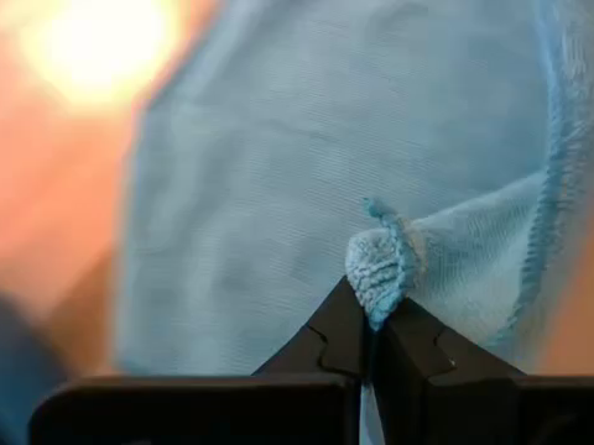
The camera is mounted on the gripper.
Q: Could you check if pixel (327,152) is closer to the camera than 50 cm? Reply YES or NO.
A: YES
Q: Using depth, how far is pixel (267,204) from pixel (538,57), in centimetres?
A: It's about 17.9 cm.
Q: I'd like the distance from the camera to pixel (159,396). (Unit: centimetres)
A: It's 3.5 cm away.
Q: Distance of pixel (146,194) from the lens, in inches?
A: Pixel (146,194) sits about 9.2 in away.
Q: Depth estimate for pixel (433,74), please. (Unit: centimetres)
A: Around 23.3 cm.
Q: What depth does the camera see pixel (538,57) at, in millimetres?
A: Estimated at 222 mm.
